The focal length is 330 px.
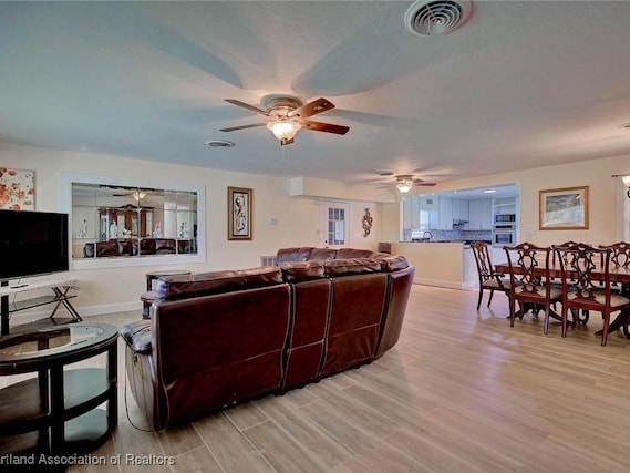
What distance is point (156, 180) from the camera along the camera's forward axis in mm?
5419

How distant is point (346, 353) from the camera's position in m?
2.70

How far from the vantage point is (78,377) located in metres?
2.11

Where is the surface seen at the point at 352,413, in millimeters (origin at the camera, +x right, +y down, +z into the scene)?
(249, 1157, 2140)

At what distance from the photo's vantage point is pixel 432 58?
2140mm

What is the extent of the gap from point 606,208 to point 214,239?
6.41 meters

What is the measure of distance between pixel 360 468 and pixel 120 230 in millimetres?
5019

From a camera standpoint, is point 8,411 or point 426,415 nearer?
point 8,411

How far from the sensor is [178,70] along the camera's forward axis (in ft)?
7.82

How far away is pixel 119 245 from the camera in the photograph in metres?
5.23

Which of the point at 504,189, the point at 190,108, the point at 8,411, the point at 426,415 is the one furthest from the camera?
the point at 504,189

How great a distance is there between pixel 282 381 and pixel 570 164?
570 centimetres

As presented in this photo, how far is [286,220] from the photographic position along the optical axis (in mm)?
6896

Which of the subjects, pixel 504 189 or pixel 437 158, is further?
pixel 504 189

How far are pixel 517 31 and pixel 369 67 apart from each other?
895 mm

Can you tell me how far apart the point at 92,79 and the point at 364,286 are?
8.57 feet

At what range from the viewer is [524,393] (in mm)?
2328

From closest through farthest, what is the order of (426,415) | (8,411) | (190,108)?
(8,411) → (426,415) → (190,108)

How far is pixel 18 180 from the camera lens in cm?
441

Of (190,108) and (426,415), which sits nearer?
(426,415)

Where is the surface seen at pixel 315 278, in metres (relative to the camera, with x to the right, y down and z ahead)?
(0.00, 0.31, 2.40)

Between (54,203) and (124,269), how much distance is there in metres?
1.27

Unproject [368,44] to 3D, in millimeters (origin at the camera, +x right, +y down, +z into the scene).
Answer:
(329, -1177, 2010)
